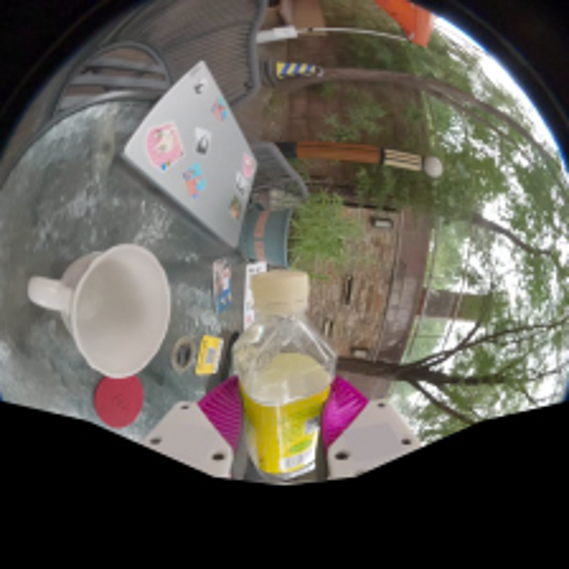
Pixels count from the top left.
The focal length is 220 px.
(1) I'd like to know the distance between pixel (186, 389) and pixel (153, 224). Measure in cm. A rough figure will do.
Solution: 30 cm
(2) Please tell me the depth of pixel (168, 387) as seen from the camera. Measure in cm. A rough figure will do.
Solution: 30 cm
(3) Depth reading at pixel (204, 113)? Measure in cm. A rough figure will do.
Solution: 24 cm
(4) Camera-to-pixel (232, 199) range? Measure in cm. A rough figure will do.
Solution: 39 cm
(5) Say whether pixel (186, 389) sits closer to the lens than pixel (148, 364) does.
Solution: no
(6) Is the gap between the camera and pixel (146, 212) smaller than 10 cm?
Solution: no
